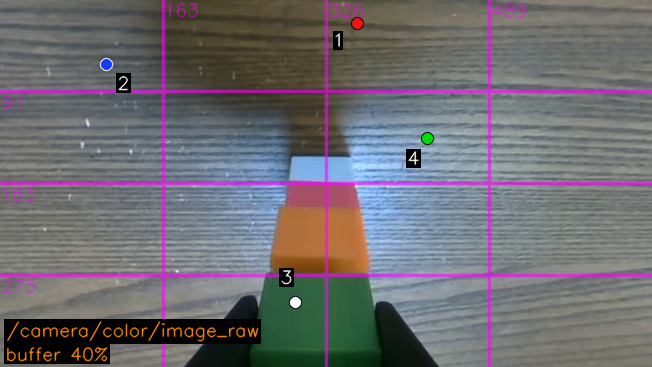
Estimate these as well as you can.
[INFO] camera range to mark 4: 175 millimetres.
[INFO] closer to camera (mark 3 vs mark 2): Mark 3.
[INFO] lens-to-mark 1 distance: 154 millimetres.
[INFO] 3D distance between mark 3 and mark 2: 128 millimetres.
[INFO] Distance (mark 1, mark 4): 56 millimetres.
